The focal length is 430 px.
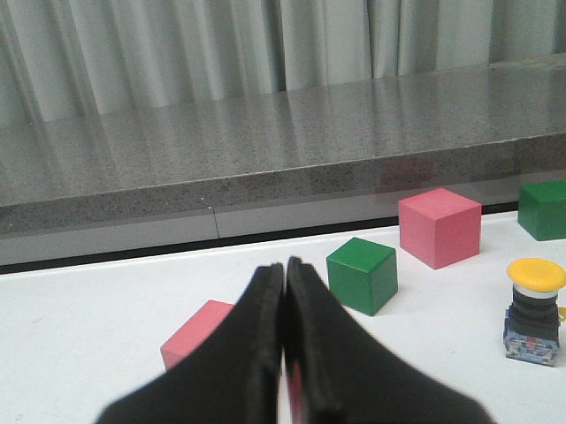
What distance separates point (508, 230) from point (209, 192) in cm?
36.2

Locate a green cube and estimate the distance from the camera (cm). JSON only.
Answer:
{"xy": [361, 273], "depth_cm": 39.4}

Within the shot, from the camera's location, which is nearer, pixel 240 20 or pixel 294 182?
pixel 294 182

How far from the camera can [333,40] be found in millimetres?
1090

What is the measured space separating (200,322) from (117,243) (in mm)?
288

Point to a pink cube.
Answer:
[198, 333]

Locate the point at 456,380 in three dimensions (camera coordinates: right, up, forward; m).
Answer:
(0.131, -0.142, 0.331)

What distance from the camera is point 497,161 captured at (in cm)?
52.8

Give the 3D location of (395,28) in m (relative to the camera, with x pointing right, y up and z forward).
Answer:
(0.278, 0.406, 1.082)

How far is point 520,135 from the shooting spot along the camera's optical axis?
0.527m

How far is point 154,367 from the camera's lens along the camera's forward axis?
382 millimetres

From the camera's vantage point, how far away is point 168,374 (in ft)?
0.221

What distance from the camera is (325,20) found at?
108.0cm

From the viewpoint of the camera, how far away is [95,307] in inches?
18.85

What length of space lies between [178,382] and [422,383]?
1.42 inches

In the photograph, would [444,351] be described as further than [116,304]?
No

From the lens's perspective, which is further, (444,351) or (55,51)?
(55,51)

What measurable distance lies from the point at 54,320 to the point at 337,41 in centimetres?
89.3

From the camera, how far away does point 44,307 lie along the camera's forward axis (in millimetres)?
491
